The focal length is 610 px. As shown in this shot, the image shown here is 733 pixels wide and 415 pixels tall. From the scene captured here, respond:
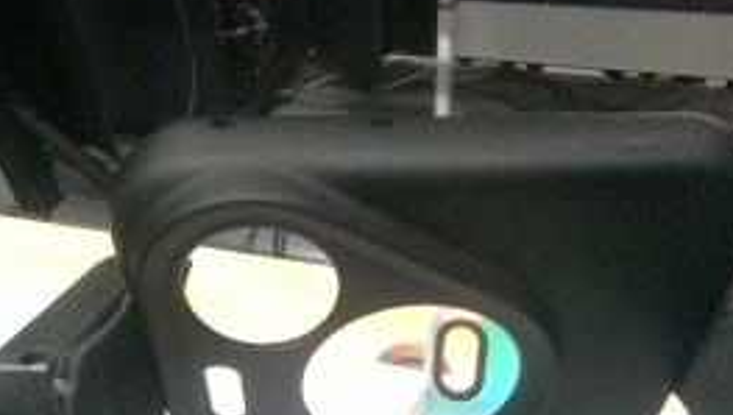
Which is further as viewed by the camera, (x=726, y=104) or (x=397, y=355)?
(x=726, y=104)

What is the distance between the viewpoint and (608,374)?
82 mm

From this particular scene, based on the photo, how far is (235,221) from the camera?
69 mm

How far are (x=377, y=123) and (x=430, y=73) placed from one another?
6.660ft

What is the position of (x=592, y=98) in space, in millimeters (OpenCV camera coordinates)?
(701, -335, 1912)

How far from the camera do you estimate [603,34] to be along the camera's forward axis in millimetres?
1494

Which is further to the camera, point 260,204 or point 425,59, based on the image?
point 425,59

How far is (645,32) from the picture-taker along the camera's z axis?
4.779ft

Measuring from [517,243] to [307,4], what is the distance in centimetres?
205.1

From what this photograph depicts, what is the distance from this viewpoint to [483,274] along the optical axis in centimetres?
7.3

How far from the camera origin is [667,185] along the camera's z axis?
0.231 feet

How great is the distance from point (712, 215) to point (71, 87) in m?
1.575

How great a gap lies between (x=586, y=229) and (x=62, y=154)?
1.588 meters

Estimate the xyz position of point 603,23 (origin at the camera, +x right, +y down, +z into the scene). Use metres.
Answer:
(0.564, -0.436, 1.475)

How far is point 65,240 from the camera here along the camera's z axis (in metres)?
0.510

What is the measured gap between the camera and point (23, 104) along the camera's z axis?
1.437 m
